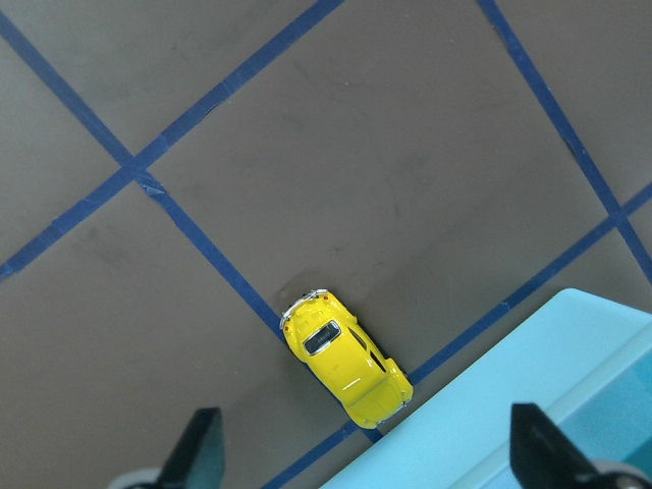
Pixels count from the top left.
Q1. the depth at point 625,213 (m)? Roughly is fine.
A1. Around 0.34 metres.

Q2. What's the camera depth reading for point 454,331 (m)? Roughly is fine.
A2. It's roughly 0.35 metres from the lens.

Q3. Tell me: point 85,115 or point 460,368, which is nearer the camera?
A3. Point 85,115 is closer.

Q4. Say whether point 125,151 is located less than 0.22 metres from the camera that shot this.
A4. No

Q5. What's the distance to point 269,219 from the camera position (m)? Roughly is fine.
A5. That's 0.31 metres.

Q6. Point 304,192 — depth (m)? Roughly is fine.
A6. Maybe 0.31 metres.

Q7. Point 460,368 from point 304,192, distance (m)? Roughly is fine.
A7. It comes to 0.18 metres.

